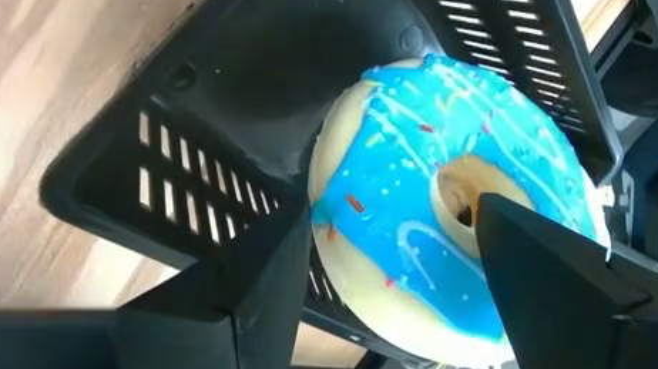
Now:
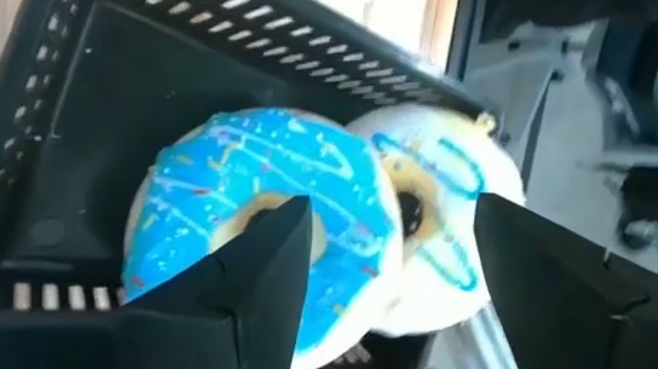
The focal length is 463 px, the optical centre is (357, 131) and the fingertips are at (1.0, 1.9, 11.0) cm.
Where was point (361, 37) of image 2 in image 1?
[569, 30]
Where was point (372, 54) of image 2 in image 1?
[562, 52]
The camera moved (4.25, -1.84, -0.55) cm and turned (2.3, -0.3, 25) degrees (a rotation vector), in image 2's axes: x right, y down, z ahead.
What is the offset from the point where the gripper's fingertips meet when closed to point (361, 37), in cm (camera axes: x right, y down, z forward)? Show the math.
Same point in image 1: (569, 30)
Lens distortion: small
Corrected for the turn = (569, 30) rotated by (-2.3, 0.3, -25) degrees = (511, -31)
Shift in x = 511 - 361 = 150 px
Pixels from centre = 511 - 357 = 154 px
Depth = (focal length * move right - pixels from centre * move ahead) / shift = (463 * 4.25 - 154 * (-0.55)) / 150 = (1967.75 - (-84.7)) / 150 = 2052.45 / 150 = 13.7 cm
Right of the camera = (x - centre x) * depth / focal length = (361 - 357) * 13.7 / 463 = 0.1 cm
Down from the camera = (y - centre y) * depth / focal length = (37 - 131) * 13.7 / 463 = -2.8 cm
From the fingertips = (right, down, depth) - fingertips = (0.1, -2.8, 13.7) - (1.0, 1.9, 11.0) = (-0.9, -4.7, 2.7) cm
If I closed now, would that point be between the fingertips? no
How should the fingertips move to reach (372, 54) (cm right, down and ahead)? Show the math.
Same point in image 1: (562, 52)
Lens distortion: small
Corrected for the turn = (562, 52) rotated by (-2.3, 0.3, -25) degrees = (515, -9)
Shift in x = 515 - 372 = 143 px
Pixels from centre = 515 - 357 = 158 px
Depth = (focal length * move right - pixels from centre * move ahead) / shift = (463 * 4.25 - 158 * (-0.55)) / 143 = (1967.75 - (-86.9)) / 143 = 2054.65 / 143 = 14.4 cm
Right of the camera = (x - centre x) * depth / focal length = (372 - 357) * 14.4 / 463 = 0.5 cm
Down from the camera = (y - centre y) * depth / focal length = (54 - 131) * 14.4 / 463 = -2.4 cm
From the fingertips = (right, down, depth) - fingertips = (0.5, -2.4, 14.4) - (1.0, 1.9, 11.0) = (-0.5, -4.3, 3.4) cm
If I closed now, would that point be between the fingertips? no
